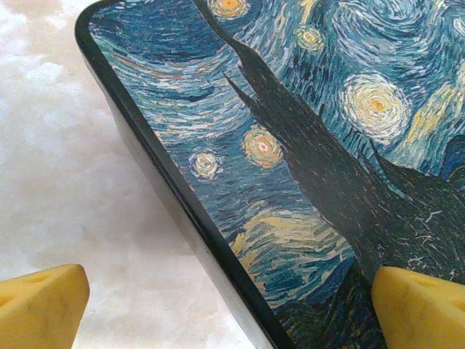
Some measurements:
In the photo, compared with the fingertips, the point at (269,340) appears lower.
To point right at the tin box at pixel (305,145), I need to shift 0.026 m right and 0.038 m up.
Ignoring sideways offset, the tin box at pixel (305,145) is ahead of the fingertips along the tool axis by 0.026 m.
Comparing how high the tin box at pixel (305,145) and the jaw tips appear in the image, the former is higher.
